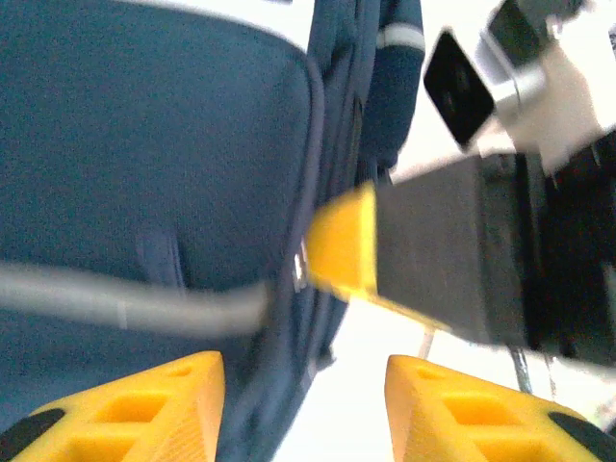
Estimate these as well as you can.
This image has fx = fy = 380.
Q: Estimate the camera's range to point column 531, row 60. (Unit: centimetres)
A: roughly 13.0 cm
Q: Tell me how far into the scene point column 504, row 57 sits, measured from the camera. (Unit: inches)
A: roughly 5.2 in
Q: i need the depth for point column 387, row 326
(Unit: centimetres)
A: roughly 29.2 cm
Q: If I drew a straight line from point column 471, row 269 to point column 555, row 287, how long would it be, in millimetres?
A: roughly 23 mm
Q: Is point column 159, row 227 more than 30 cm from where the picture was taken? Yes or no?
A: no
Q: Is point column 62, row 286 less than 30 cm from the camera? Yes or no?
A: yes
